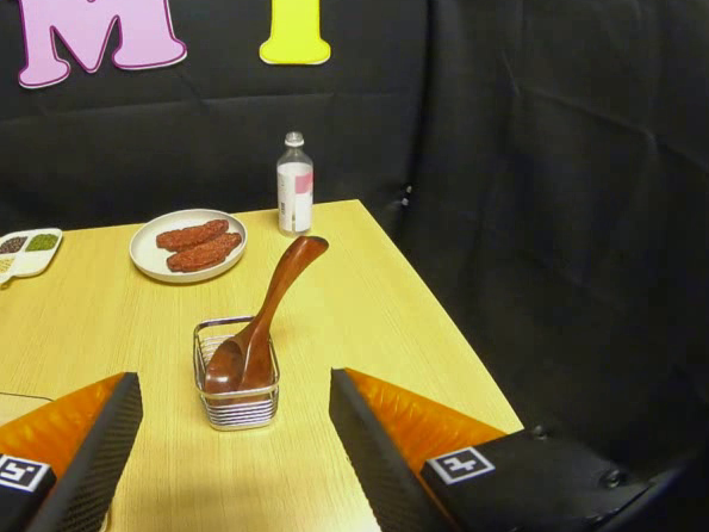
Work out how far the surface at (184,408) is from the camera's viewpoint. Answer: Close to 36.7cm.
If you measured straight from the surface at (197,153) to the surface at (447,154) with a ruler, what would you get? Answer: 61.7cm
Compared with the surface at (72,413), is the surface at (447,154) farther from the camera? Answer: Yes
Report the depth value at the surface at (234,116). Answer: I'd estimate 72.7cm.
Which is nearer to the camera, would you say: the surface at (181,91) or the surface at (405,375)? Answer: The surface at (405,375) is nearer the lens.
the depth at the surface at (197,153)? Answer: 74.1cm from the camera.
